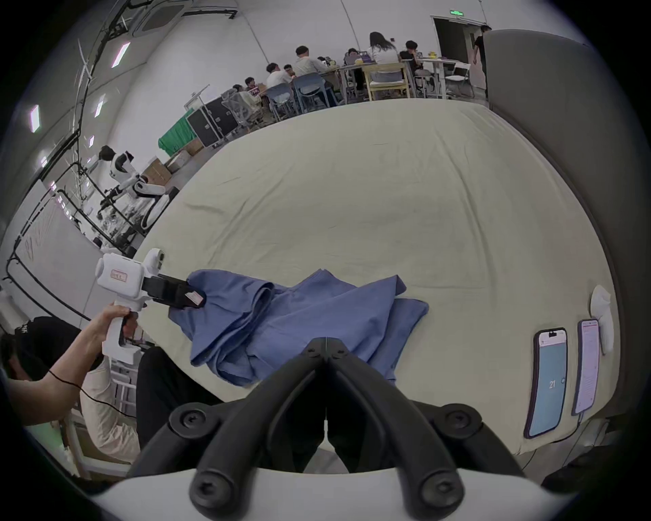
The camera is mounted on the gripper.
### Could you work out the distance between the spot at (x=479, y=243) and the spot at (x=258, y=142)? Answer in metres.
1.183 metres

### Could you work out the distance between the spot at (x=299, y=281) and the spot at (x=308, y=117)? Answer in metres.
1.165 metres

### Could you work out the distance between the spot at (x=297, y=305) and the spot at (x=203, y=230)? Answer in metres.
0.474 metres

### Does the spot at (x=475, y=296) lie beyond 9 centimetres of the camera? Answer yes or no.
yes

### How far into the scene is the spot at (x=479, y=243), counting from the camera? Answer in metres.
0.263 metres

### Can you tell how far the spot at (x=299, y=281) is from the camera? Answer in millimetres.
334 millimetres

